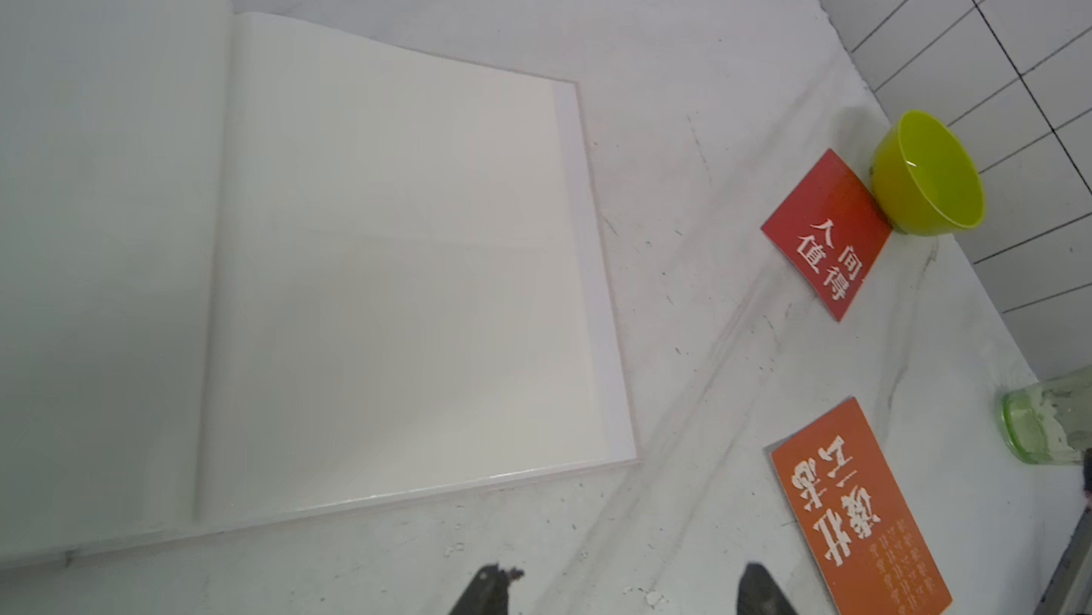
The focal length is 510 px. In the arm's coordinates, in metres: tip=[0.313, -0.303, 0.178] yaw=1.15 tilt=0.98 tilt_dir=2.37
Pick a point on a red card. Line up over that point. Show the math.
Red card: pixel (826, 228)
Going straight down, the gripper lands at: (446, 563)
Offset right in the image ~ 0.274 m
Offset up in the image ~ 0.228 m
Image right, in the arm's axes = (cos(yaw), sin(yaw)) = (cos(1.15), sin(1.15)) = (0.408, 0.913)
Image up, in the arm's axes = (-sin(yaw), cos(yaw)) = (-0.913, 0.408)
Move = offset right * image right + offset up * image up = 0.274 * (0.408, 0.913) + 0.228 * (-0.913, 0.408) = (-0.096, 0.343) m
Goal = tip + move = (0.313, -0.303) + (-0.096, 0.343) = (0.217, 0.040) m
Distance to move = sqrt((-0.096)**2 + 0.343**2) = 0.356 m
Lined up before the move (within 0.02 m)? 0.356 >= 0.02, so no
